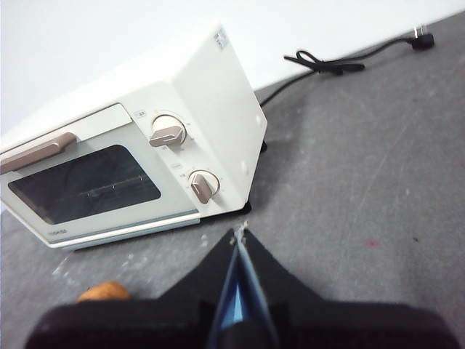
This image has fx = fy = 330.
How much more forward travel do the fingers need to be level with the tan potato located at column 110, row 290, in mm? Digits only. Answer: 170
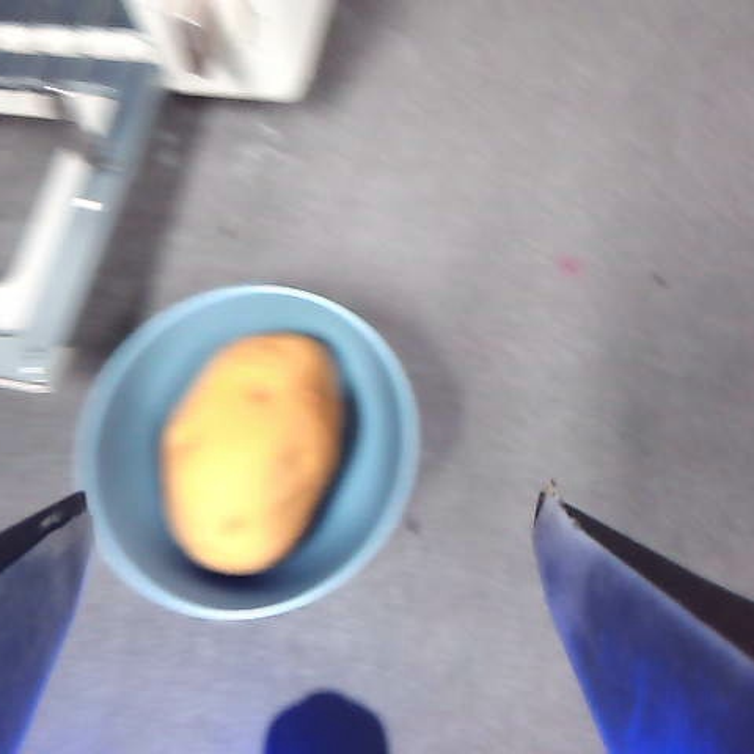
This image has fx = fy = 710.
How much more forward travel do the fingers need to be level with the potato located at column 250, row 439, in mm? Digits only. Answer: 112
